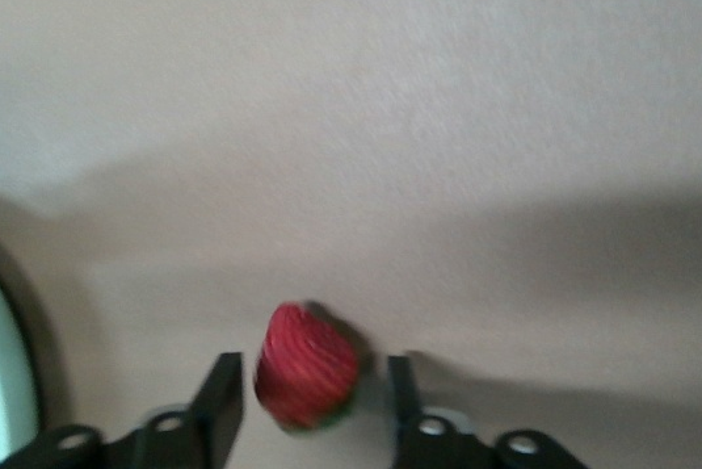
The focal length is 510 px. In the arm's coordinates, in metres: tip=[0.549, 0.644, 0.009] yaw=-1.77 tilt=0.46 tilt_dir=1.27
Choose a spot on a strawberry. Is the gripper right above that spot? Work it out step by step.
Strawberry: pixel (307, 372)
Where the gripper would land: (316, 382)
Error right in the picture: about 0.005 m
Error up in the picture: about 0.010 m
Picture right, in the arm's axes = (cos(yaw), sin(yaw)) = (cos(-1.77), sin(-1.77)) = (-0.198, -0.980)
Picture up, in the arm's axes = (-sin(yaw), cos(yaw)) = (0.980, -0.198)
Move = error right * picture right + error up * picture up = 0.005 * (-0.198, -0.980) + 0.010 * (0.980, -0.198) = (0.009, -0.007) m
Goal = tip + move = (0.549, 0.644) + (0.009, -0.007) = (0.558, 0.637) m
Distance to move = sqrt(0.009^2 + (-0.007)^2) = 0.011 m
Lined up (within 0.02 m)? 0.011 < 0.02, so yes
